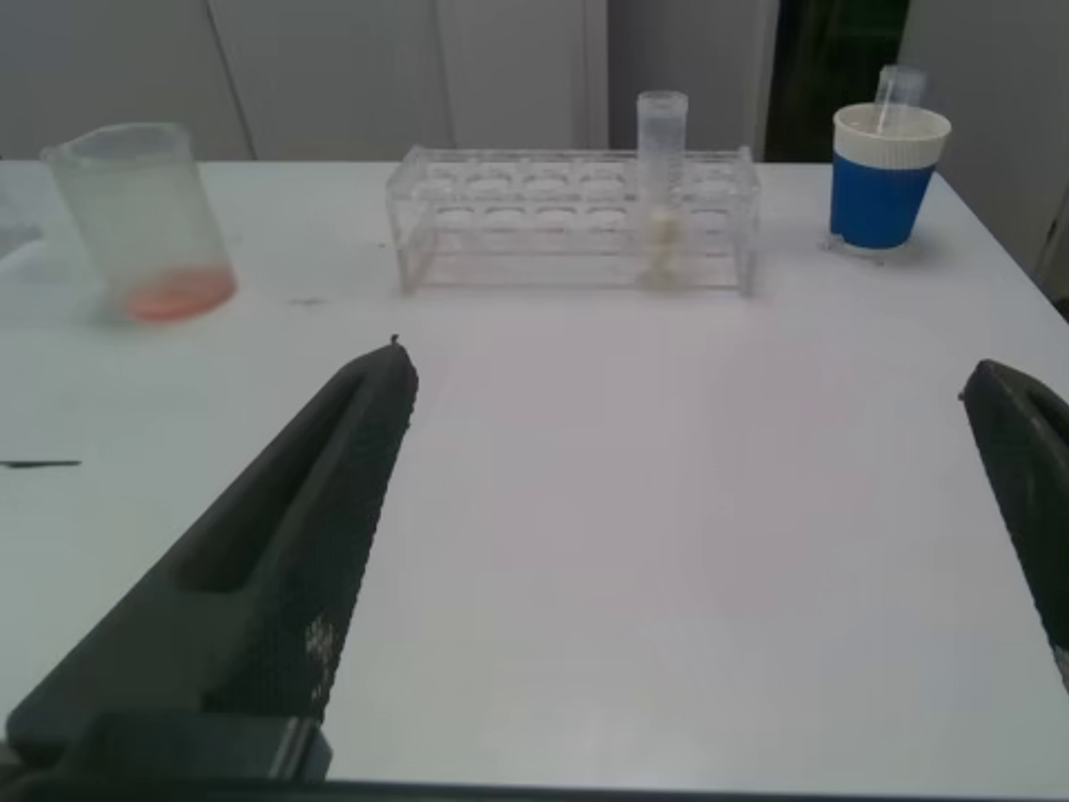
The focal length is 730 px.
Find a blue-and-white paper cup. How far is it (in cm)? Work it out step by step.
Position in the image: (885, 163)
Opposite edges: (834, 175), (930, 177)
Apparent size = √((930 - 834)² + (177 - 175)²) = 96 px
Physical size ≈ 6.3 cm
Distance = focal length · physical size / apparent size = 730 · 6.3 / 96 = 47.9 cm
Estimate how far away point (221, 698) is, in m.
0.069
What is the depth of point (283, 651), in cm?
8.1
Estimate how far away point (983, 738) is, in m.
0.250
